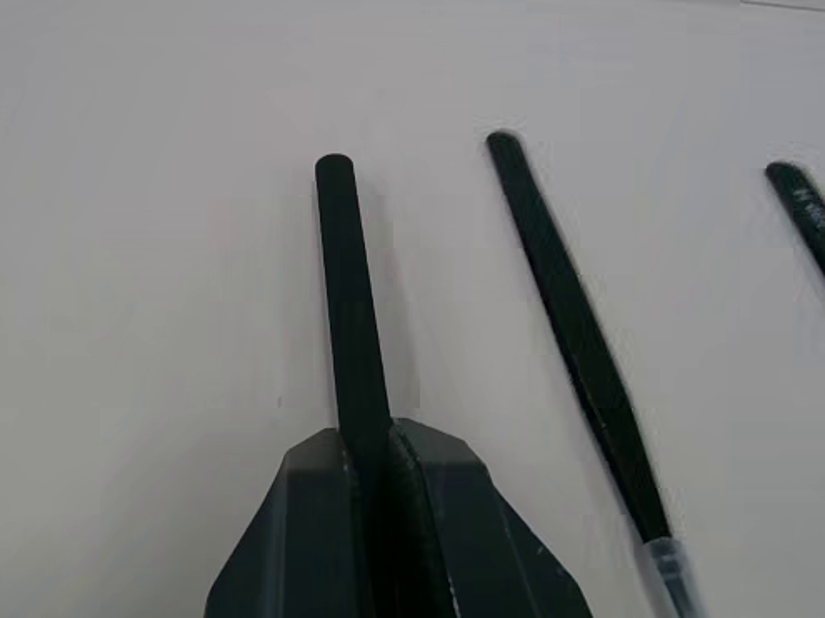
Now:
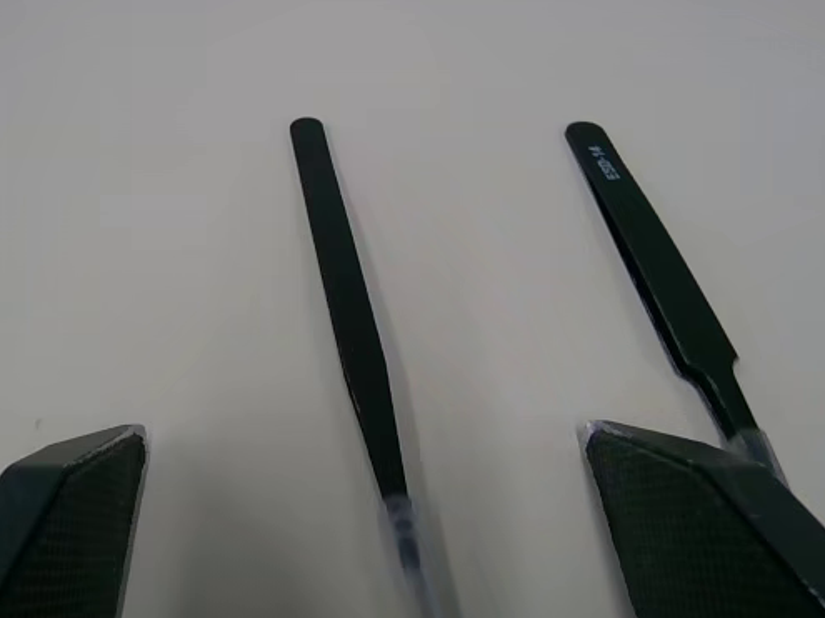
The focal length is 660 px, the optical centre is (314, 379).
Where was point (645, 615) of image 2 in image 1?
on the gripper
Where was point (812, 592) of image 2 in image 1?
on the gripper
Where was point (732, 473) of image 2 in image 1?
on the gripper
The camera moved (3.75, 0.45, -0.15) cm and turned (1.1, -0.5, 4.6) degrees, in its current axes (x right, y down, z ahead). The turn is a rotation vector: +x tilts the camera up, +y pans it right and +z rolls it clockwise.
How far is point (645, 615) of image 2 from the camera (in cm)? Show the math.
Same point in image 1: it moves with the camera, so can't triangulate
Depth by eye ≈ 8.0 cm
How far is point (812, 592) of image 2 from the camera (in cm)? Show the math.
Same point in image 1: it moves with the camera, so can't triangulate
Depth by eye ≈ 5.6 cm
